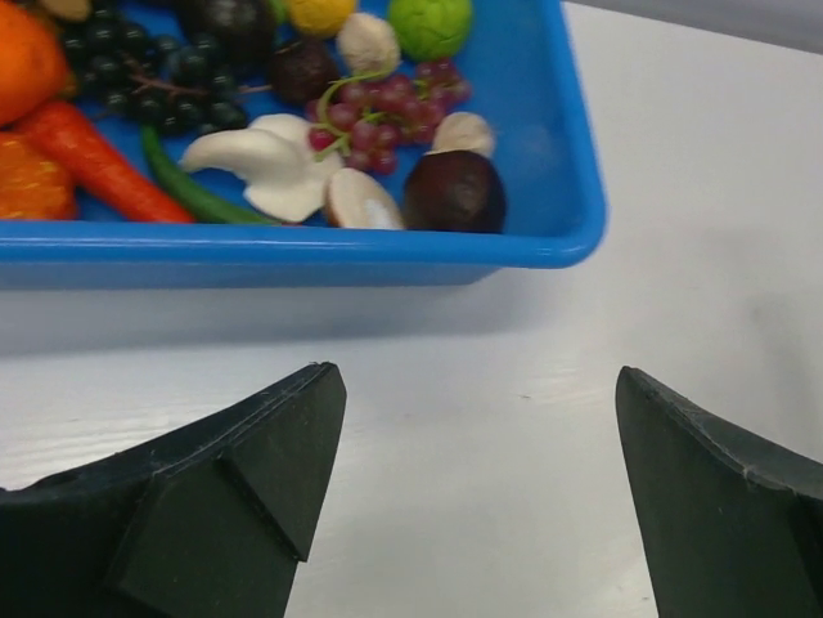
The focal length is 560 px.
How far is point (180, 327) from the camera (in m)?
0.339
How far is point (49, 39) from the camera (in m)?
0.301
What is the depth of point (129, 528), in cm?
6.5
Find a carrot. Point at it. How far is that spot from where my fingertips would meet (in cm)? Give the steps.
Where the fingertips would meet: at (477, 377), depth ≈ 14.9 cm
Carrot: at (90, 161), depth ≈ 31.4 cm
Ahead = object depth - fingertip depth = 31.4 - 14.9 = 16.5 cm
Right of the fingertips ≈ -22.5 cm
Down from the fingertips ≈ -10.4 cm
Total distance = sqrt(ahead^2 + right^2 + down^2) = sqrt(16.5^2 + (-22.5)^2 + (-10.4)^2) = 29.8 cm
